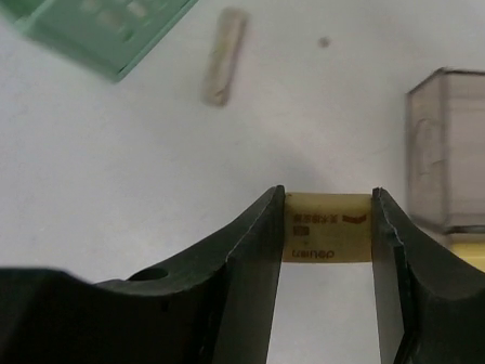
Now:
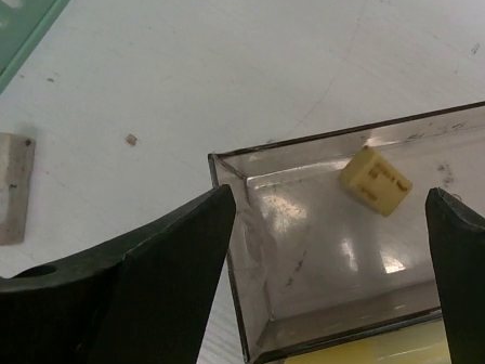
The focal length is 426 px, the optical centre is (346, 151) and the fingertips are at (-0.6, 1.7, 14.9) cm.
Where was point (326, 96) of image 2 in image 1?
out of view
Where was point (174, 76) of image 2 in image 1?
out of view
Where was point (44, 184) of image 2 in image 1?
[247, 61]
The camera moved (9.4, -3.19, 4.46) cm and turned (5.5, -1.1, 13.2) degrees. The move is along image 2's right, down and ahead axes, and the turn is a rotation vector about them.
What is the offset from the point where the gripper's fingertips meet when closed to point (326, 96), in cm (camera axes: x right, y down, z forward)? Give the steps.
Same point in image 1: out of view, so can't triangulate
Estimated depth ≈ 23.9 cm
Right of the camera = (x − centre x) × depth / focal length = (326 − 346) × 23.9 / 426 = -1.1 cm
Down from the camera = (y − centre y) × depth / focal length = (96 − 151) × 23.9 / 426 = -3.1 cm
From the fingertips = (right, down, depth) − fingertips = (-1.1, -3.1, 23.9) − (-0.6, 1.7, 14.9) = (-0.5, -4.8, 9.0) cm
Between the fingers? no
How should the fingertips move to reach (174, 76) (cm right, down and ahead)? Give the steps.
Same point in image 1: out of view, so can't triangulate
Estimated depth ≈ 23.3 cm
Right of the camera = (x − centre x) × depth / focal length = (174 − 346) × 23.3 / 426 = -9.4 cm
Down from the camera = (y − centre y) × depth / focal length = (76 − 151) × 23.3 / 426 = -4.1 cm
From the fingertips = (right, down, depth) − fingertips = (-9.4, -4.1, 23.3) − (-0.6, 1.7, 14.9) = (-8.8, -5.8, 8.4) cm
Between the fingers? no
